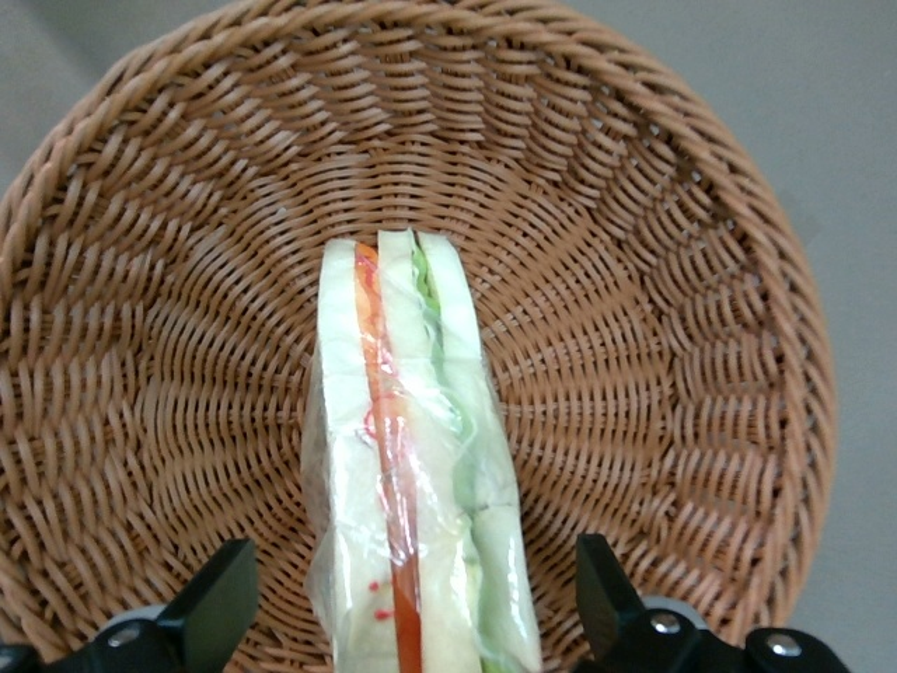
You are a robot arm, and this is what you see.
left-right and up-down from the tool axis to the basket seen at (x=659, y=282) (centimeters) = 9.4 right, 6.8 up
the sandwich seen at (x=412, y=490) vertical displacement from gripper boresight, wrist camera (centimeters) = 2.3 up
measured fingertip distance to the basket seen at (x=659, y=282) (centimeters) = 13.1
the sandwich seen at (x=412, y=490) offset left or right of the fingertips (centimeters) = 0.2 right
